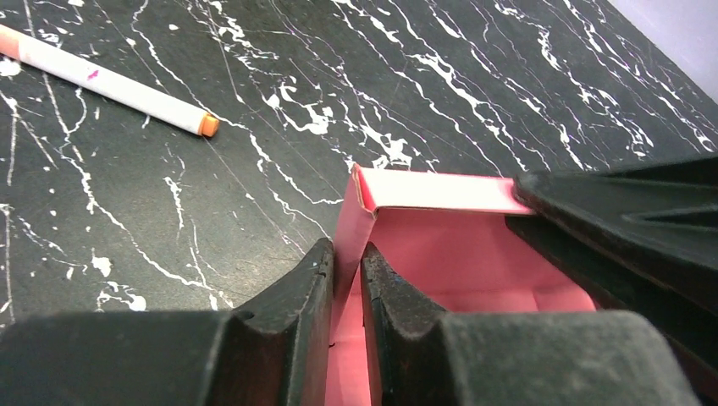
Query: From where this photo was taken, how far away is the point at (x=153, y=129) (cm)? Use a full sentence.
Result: The point at (x=153, y=129) has a depth from the camera of 18 cm.
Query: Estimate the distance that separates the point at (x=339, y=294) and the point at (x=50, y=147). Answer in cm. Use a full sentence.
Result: The segment joining the point at (x=339, y=294) and the point at (x=50, y=147) has a length of 15 cm.
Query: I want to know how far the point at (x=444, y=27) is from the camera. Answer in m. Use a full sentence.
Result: The z-distance from the camera to the point at (x=444, y=27) is 0.32 m.
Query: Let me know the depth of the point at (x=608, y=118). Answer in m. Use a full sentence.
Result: The distance from the camera to the point at (x=608, y=118) is 0.36 m.
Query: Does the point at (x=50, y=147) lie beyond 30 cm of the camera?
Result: No
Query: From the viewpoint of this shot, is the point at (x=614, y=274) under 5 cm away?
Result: No
